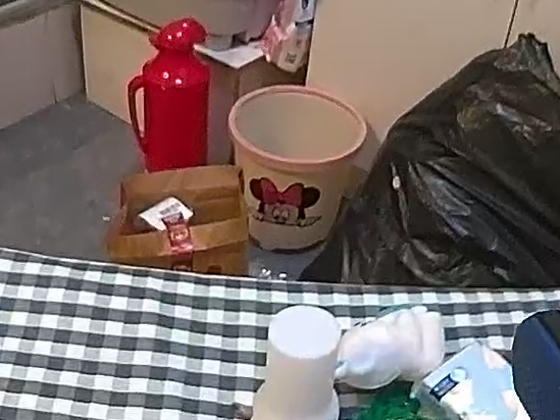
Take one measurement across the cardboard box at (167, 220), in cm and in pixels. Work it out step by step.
Real size ≈ 18.1 cm
Edge pixels: (114, 220), (247, 220)
Size in pixels = 247 - 114 = 133 px
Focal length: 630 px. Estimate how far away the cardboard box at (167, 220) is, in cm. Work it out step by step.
Depth = focal length × real size / size in pixels = 630 × 18.1 / 133 = 85.7 cm
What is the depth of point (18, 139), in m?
1.365
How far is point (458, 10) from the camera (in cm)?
91.7
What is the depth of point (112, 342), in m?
0.352
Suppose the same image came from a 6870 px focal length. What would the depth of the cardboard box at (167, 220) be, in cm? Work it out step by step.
Depth = focal length × real size / size in pixels = 6870 × 18.1 / 133 = 934.9 cm
